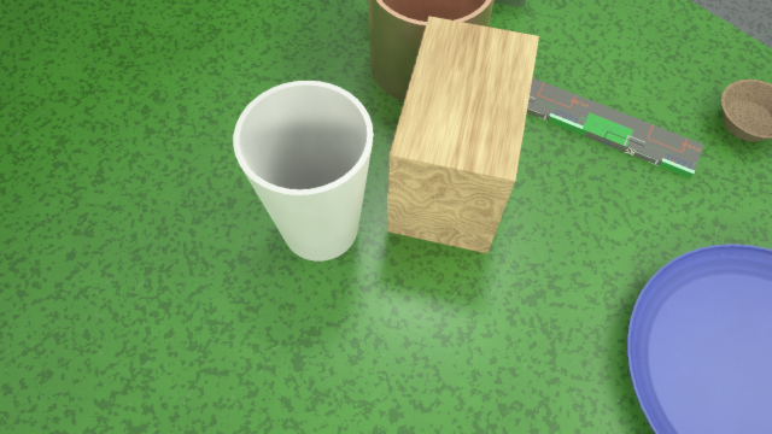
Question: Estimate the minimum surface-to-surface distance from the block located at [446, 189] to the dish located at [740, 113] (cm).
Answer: 15 centimeters

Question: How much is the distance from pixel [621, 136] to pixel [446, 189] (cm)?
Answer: 17 centimeters

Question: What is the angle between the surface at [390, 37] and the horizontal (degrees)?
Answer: 90 degrees

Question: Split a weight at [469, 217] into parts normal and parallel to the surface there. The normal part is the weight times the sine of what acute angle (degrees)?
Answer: 0 degrees

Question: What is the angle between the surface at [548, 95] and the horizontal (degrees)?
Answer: 0 degrees

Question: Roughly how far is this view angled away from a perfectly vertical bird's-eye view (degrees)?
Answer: 28 degrees

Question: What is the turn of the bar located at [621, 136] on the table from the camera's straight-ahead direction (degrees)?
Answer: 64 degrees

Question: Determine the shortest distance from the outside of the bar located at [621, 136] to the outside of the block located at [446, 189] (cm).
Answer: 2 centimeters

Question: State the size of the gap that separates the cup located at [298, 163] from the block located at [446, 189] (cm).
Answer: 1 centimeter

